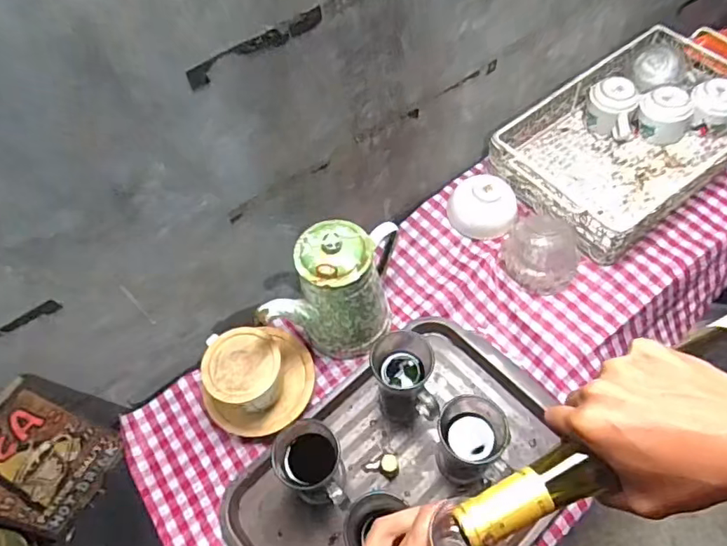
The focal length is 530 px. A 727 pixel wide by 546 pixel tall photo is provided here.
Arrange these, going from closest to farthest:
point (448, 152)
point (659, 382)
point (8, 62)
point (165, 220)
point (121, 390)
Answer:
1. point (659, 382)
2. point (8, 62)
3. point (165, 220)
4. point (121, 390)
5. point (448, 152)

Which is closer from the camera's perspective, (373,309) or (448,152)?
(373,309)

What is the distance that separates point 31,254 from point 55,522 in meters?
0.387

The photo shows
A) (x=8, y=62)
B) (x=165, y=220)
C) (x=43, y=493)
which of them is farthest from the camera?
(x=43, y=493)

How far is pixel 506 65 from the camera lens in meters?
0.793

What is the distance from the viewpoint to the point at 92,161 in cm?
48.4

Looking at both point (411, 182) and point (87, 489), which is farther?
point (411, 182)

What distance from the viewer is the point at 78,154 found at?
18.54 inches

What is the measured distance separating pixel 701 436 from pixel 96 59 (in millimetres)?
490

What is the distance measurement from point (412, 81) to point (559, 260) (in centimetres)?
32.7

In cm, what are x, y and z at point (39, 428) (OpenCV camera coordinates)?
(-39.0, 18.7, 63.8)

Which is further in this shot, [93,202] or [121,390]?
[121,390]

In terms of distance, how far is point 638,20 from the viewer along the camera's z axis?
3.072 ft

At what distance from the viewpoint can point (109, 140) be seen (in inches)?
18.91

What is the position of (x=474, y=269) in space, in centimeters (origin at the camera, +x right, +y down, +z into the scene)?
(17.3, -0.6, 83.0)

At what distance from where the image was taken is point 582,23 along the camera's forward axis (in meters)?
0.848

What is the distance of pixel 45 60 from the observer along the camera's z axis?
1.316 ft

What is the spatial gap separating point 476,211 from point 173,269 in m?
0.458

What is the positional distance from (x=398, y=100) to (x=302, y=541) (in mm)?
579

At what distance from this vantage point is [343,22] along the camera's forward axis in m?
0.550

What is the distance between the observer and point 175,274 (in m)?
0.665

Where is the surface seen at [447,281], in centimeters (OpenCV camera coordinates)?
(13.2, 1.4, 83.4)

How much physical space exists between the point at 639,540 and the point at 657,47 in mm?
1105
